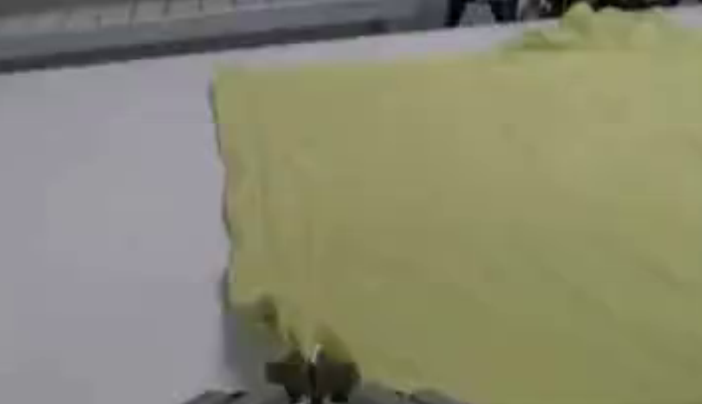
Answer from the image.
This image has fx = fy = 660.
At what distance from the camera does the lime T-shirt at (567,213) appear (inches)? 14.1
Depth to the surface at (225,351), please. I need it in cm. 26.2
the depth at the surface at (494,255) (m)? 0.323
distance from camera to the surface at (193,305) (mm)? 288
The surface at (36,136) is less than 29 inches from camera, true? Yes
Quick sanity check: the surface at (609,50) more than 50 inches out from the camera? No
